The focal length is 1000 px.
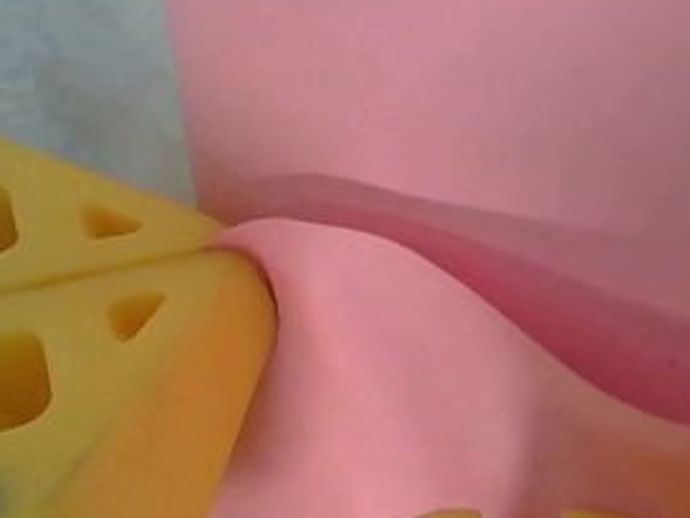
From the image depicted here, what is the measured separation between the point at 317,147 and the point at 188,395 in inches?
1.08

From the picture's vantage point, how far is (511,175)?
83mm

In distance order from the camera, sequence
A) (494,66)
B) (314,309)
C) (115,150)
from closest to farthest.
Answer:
1. (494,66)
2. (314,309)
3. (115,150)

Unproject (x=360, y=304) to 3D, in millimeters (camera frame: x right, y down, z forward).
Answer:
(2, 5, 104)

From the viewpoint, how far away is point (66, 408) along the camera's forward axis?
9.0 cm

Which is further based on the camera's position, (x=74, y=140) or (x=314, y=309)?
(x=74, y=140)

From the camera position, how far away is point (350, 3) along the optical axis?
0.308 feet

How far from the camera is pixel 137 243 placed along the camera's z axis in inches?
4.20

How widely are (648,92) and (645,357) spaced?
0.071 ft

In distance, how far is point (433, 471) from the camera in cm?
10.2

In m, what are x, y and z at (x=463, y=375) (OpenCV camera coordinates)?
(0.011, 0.011, 0.094)

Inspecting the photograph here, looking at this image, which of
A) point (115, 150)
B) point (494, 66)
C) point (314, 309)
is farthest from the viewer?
point (115, 150)

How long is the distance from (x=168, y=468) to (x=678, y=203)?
2.07 inches

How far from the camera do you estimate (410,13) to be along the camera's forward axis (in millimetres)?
87

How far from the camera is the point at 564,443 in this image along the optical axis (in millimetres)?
87

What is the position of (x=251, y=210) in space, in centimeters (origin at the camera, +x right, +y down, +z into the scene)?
(-1.0, -0.6, 12.0)

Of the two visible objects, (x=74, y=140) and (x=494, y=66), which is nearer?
(x=494, y=66)

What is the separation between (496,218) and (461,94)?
0.011m

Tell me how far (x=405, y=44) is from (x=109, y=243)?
37 millimetres

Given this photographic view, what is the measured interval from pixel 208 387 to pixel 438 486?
0.081 ft

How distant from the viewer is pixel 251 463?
0.413 feet

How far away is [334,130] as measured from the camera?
101 millimetres
